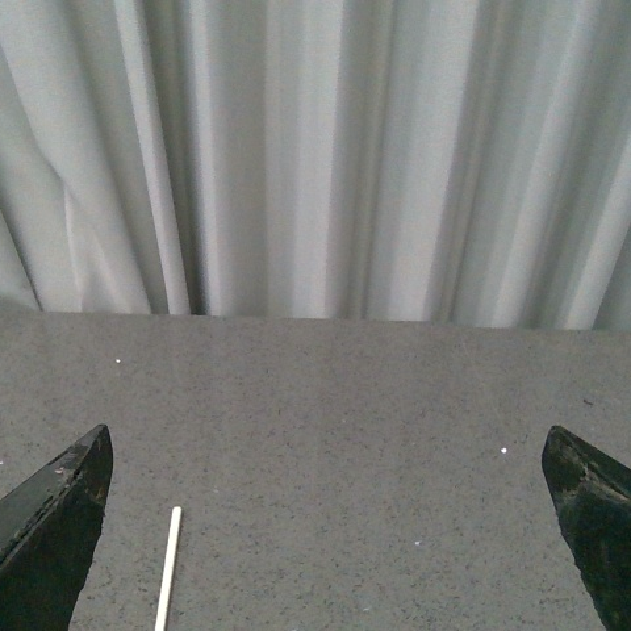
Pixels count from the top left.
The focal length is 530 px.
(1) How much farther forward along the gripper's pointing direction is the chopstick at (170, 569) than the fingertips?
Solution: approx. 0.167 m
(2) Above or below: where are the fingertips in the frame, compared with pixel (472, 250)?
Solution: below
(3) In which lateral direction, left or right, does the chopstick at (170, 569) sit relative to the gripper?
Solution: left
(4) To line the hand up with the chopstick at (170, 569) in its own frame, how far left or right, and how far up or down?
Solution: left: 0.086 m, down: 0.284 m
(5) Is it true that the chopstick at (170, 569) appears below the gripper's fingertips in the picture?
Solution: yes
